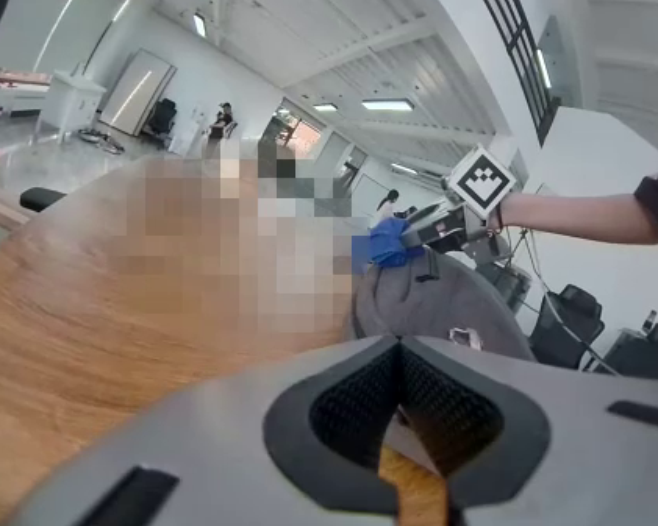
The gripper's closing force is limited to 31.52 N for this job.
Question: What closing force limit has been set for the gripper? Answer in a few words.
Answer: 31.52 N

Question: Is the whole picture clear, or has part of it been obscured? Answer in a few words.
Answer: Part of it is pixelated

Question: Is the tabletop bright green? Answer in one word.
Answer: No

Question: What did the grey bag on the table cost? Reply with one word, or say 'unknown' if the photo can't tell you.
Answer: Unknown

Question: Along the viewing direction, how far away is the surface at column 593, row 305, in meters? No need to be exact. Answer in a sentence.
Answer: The surface at column 593, row 305 has a depth from the camera of 1.2 m.

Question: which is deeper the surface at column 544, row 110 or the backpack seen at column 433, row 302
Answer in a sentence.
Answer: In terms of distance to the camera, between the surface at column 544, row 110 and the backpack seen at column 433, row 302 the larger belongs to the surface at column 544, row 110.

